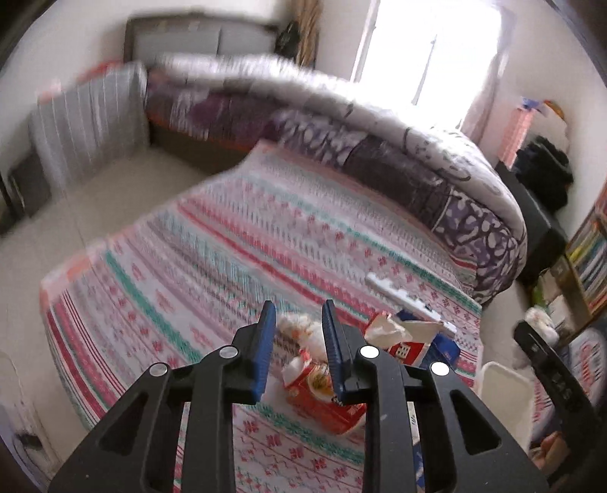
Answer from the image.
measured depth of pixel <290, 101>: 650 millimetres
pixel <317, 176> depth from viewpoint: 528 millimetres
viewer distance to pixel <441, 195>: 471 millimetres
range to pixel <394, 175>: 503 millimetres
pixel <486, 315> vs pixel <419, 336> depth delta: 450 millimetres
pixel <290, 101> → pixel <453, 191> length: 560 millimetres
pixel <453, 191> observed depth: 470 millimetres
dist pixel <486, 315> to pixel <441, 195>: 610 millimetres
